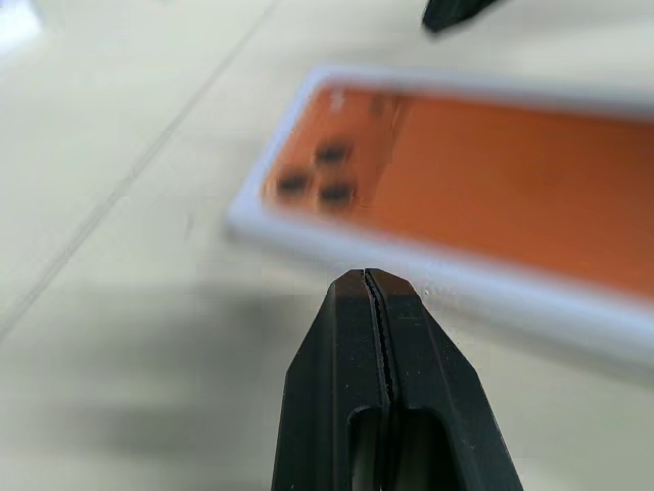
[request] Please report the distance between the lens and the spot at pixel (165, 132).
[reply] 23.4 cm from the camera.
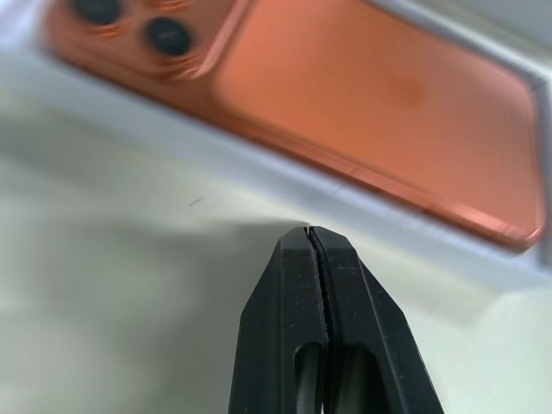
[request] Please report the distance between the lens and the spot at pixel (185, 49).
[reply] 8.4 cm from the camera.
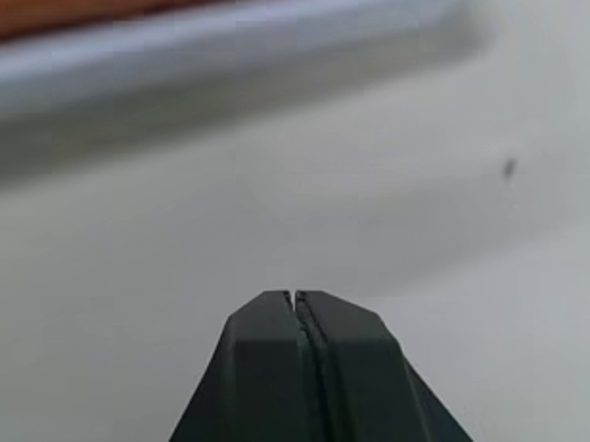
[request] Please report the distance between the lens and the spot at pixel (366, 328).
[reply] 7.9 cm from the camera.
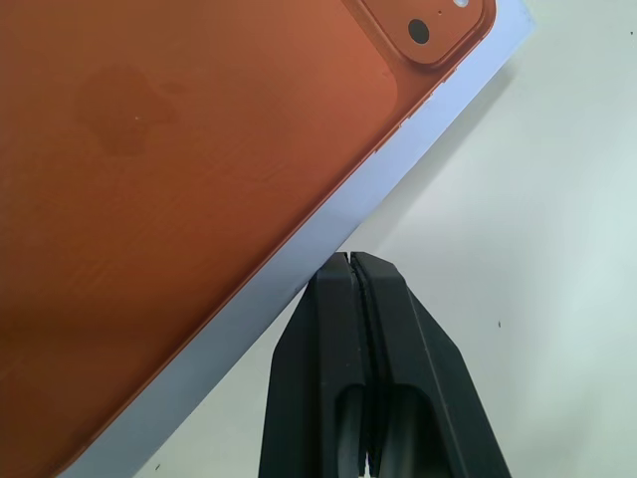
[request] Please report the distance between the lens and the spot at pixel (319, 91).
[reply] 9.7 cm from the camera.
